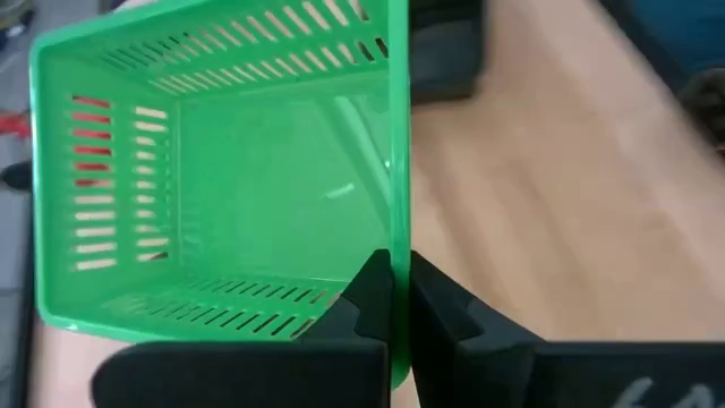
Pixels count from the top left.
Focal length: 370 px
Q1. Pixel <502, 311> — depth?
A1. Its depth is about 270 millimeters.

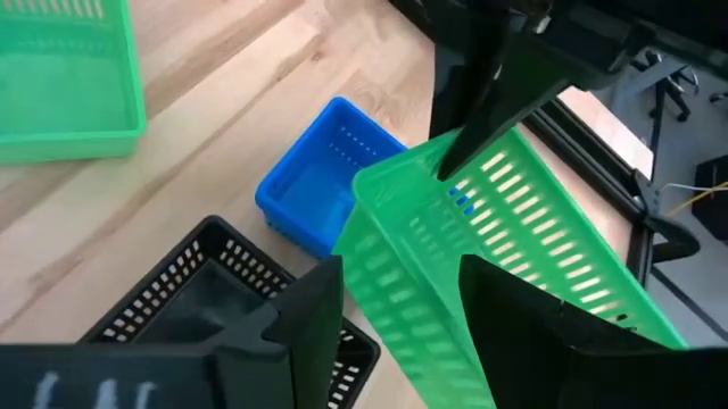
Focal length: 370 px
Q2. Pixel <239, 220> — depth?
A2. Its depth is about 298 millimeters.

